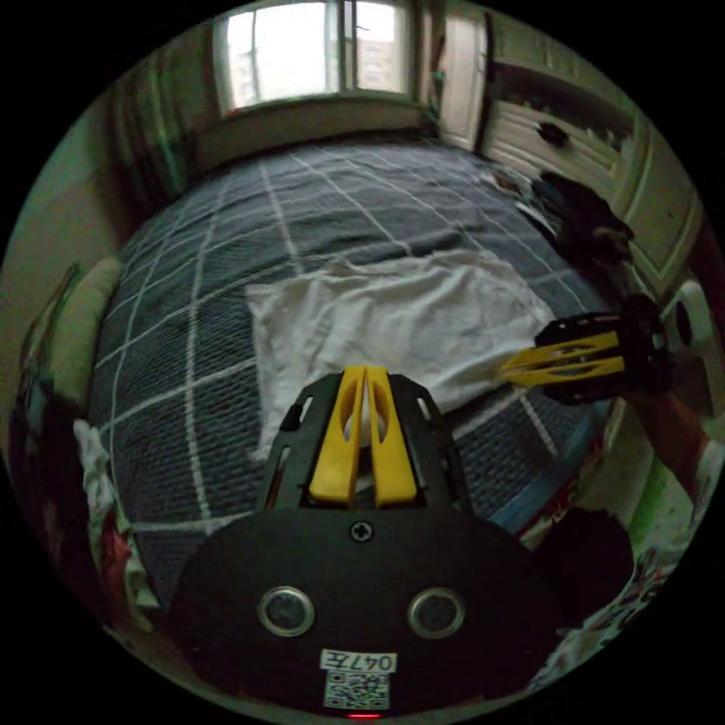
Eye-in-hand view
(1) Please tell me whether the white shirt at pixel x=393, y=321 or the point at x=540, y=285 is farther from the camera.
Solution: the point at x=540, y=285
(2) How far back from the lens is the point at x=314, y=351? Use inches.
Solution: 9.1 in
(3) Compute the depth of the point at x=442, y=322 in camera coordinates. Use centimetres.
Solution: 25.8 cm
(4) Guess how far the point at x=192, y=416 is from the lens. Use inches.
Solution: 7.5 in
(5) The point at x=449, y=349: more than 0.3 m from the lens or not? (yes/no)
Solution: no
